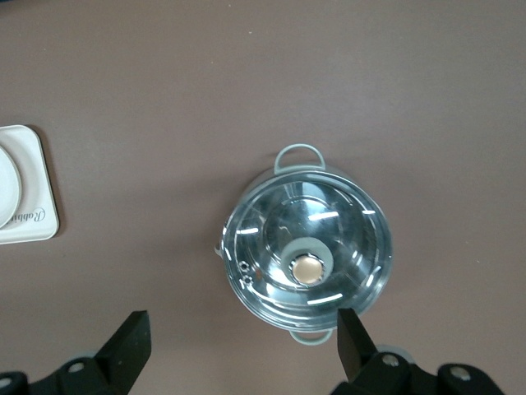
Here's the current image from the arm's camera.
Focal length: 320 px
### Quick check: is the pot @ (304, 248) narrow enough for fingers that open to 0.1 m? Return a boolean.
false

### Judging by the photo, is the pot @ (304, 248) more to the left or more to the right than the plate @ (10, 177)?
right

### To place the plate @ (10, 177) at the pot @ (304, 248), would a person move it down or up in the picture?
down

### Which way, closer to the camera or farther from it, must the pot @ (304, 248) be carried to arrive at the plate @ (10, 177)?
farther

